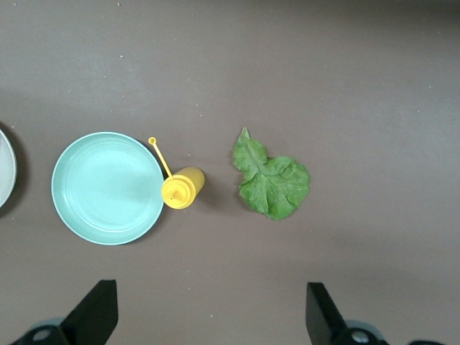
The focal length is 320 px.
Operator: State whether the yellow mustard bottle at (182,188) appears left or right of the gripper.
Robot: Left.
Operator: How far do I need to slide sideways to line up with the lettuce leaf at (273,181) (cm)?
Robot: Right: 8.1 centimetres.
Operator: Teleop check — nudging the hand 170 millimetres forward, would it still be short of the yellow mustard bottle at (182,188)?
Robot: Yes.
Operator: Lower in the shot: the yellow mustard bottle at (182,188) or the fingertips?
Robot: The fingertips.
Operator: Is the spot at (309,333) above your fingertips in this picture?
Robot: No.
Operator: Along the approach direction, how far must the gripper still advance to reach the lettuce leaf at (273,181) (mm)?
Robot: Approx. 406 millimetres.
